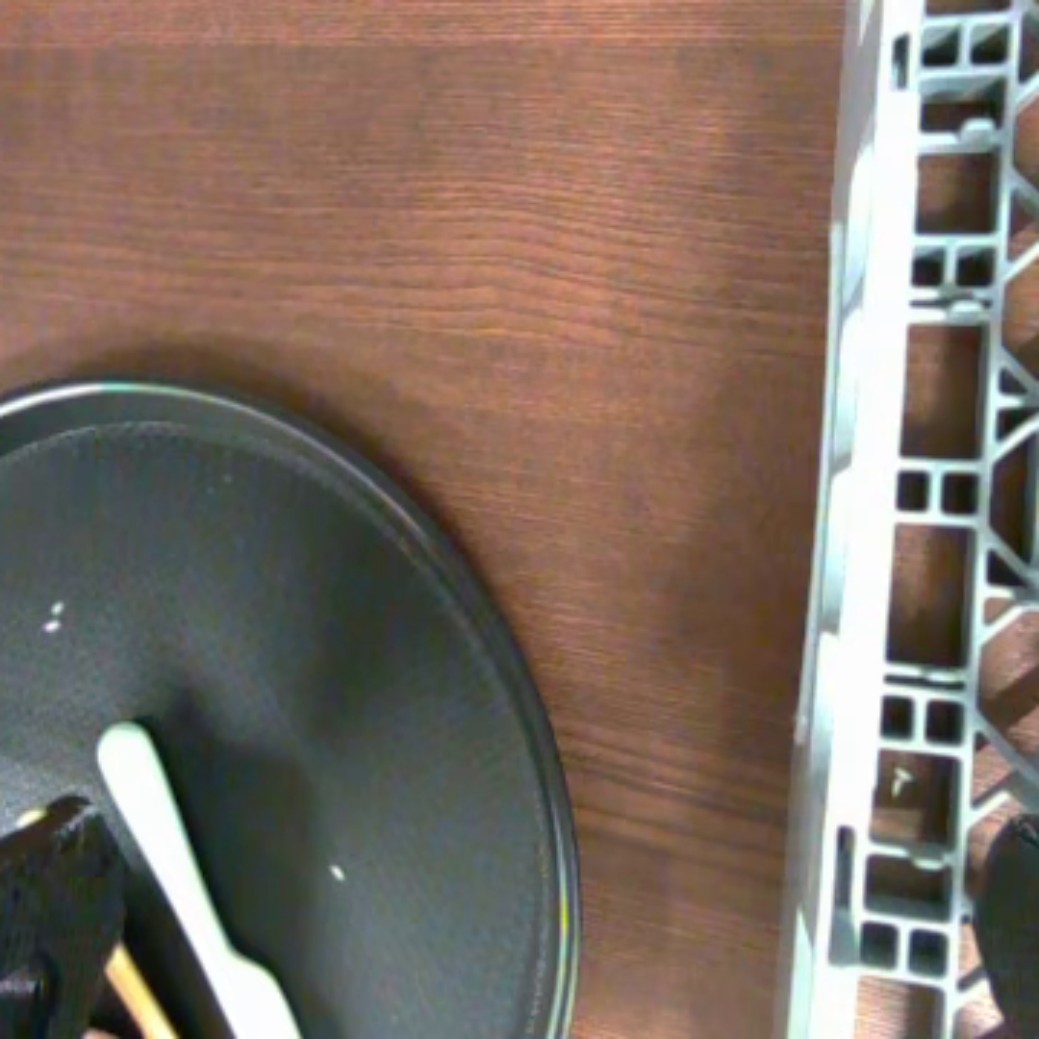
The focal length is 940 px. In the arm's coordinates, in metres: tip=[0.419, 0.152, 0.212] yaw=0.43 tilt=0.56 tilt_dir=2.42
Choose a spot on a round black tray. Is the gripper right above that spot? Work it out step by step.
Round black tray: pixel (125, 552)
Going straight down, the gripper lands at: (718, 673)
Gap right in the image ≈ -0.227 m
Gap up in the image ≈ 0.042 m
Image right, in the arm's axes = (cos(yaw), sin(yaw)) = (cos(0.43), sin(0.43)) = (0.909, 0.417)
Image up, in the arm's axes = (-sin(yaw), cos(yaw)) = (-0.417, 0.909)
Move = gap right * image right + gap up * image up = -0.227 * (0.909, 0.417) + 0.042 * (-0.417, 0.909) = (-0.224, -0.056) m
New position = tip + move = (0.419, 0.152) + (-0.224, -0.056) = (0.195, 0.096) m
Distance to move = sqrt((-0.224)^2 + (-0.056)^2) = 0.231 m
Lined up (within 0.02 m)? 0.231 >= 0.02, so no
